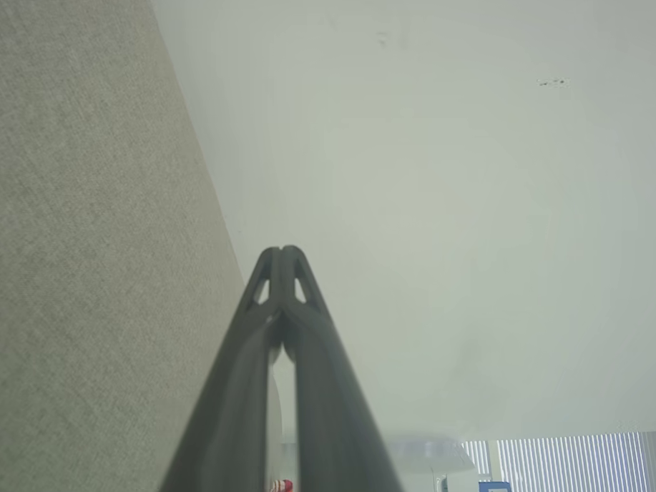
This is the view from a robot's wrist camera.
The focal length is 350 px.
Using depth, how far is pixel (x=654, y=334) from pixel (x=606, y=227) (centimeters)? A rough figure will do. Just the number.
37

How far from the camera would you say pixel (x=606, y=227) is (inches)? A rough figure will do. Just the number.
29

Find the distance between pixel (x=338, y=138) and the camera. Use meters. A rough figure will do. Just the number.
0.59

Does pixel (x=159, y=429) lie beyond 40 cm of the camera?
no

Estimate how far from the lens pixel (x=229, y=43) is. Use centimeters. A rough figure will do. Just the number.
49

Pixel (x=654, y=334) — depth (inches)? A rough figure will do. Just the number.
35

